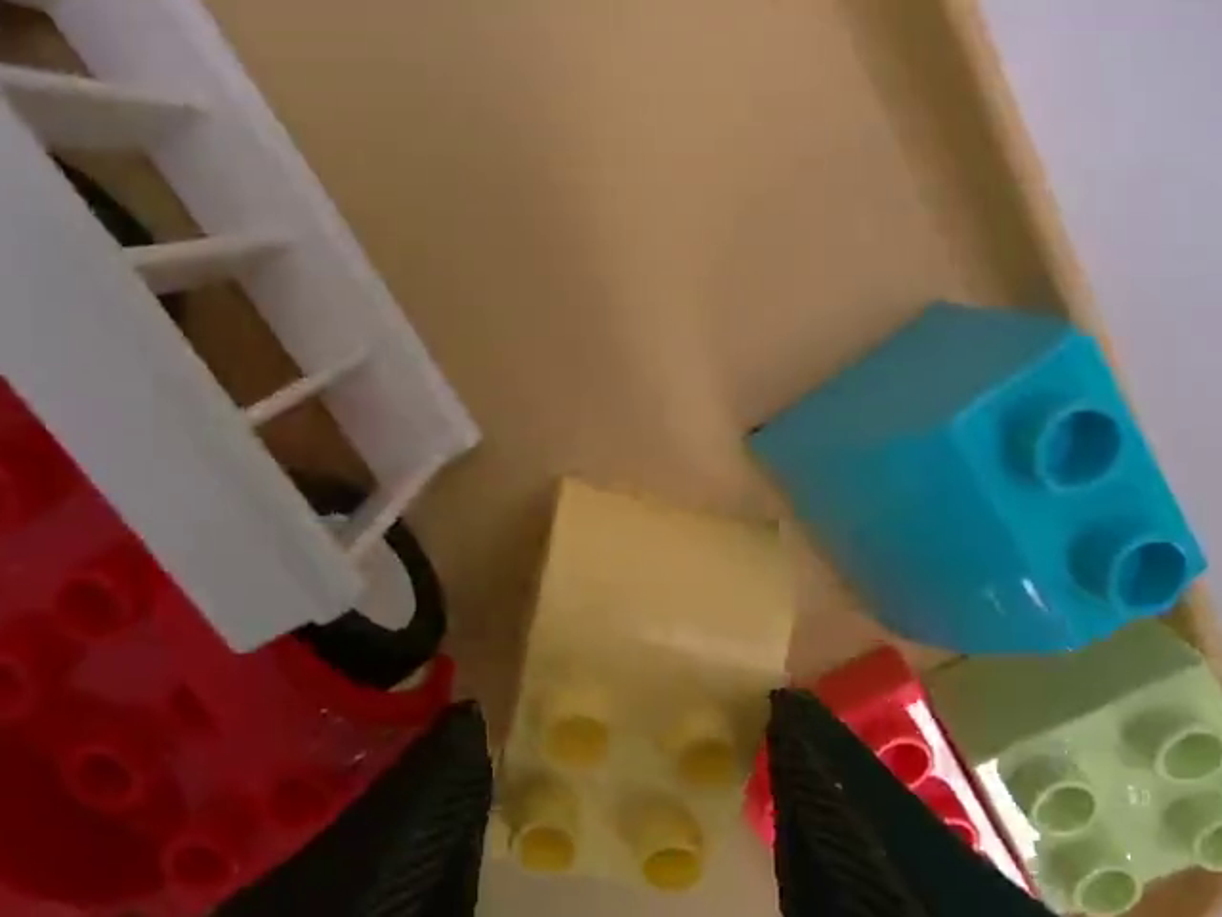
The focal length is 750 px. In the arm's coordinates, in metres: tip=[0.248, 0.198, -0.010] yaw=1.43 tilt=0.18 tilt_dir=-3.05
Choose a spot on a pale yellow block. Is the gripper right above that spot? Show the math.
Pale yellow block: at (659, 595)
Going straight down, the gripper lands at: (631, 736)
Error right in the image ≈ 0.004 m
Error up in the image ≈ 0.021 m
Image right, in the arm's axes = (cos(yaw), sin(yaw)) = (cos(1.43), sin(1.43)) = (0.140, 0.990)
Image up, in the arm's axes = (-sin(yaw), cos(yaw)) = (-0.990, 0.140)
Move = error right × image right + error up × image up = 0.004 × (0.140, 0.990) + 0.021 × (-0.990, 0.140) = (-0.020, 0.007) m
Goal = tip + move = (0.248, 0.198) + (-0.020, 0.007) = (0.228, 0.205) m
Distance to move = √((-0.020)² + 0.007²) = 0.021 m
Lined up (within 0.02 m)? 0.021 ≥ 0.02, so no
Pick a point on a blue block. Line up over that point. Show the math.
Blue block: at (955, 480)
Going straight down, the gripper lands at: (631, 736)
Error right in the image ≈ 0.034 m
Error up in the image ≈ 0.037 m
Image right, in the arm's axes = (cos(yaw), sin(yaw)) = (cos(1.43), sin(1.43)) = (0.140, 0.990)
Image up, in the arm's axes = (-sin(yaw), cos(yaw)) = (-0.990, 0.140)
Move = error right × image right + error up × image up = 0.034 × (0.140, 0.990) + 0.037 × (-0.990, 0.140) = (-0.032, 0.039) m
Goal = tip + move = (0.248, 0.198) + (-0.032, 0.039) = (0.216, 0.237) m
Distance to move = √((-0.032)² + 0.039²) = 0.050 m
Lined up before the move (within 0.02 m)? 0.050 ≥ 0.02, so no
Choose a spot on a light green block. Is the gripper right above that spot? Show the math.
Light green block: at (1098, 747)
Going straight down, the gripper lands at: (631, 736)
Error right in the image ≈ 0.062 m
Error up in the image ≈ -0.003 m
Image right, in the arm's axes = (cos(yaw), sin(yaw)) = (cos(1.43), sin(1.43)) = (0.140, 0.990)
Image up, in the arm's axes = (-sin(yaw), cos(yaw)) = (-0.990, 0.140)
Move = error right × image right + error up × image up = 0.062 × (0.140, 0.990) + (-0.003) × (-0.990, 0.140) = (0.012, 0.061) m
Goal = tip + move = (0.248, 0.198) + (0.012, 0.061) = (0.260, 0.259) m
Distance to move = √(0.012² + 0.061²) = 0.062 m
Lined up (within 0.02 m)? 0.062 ≥ 0.02, so no
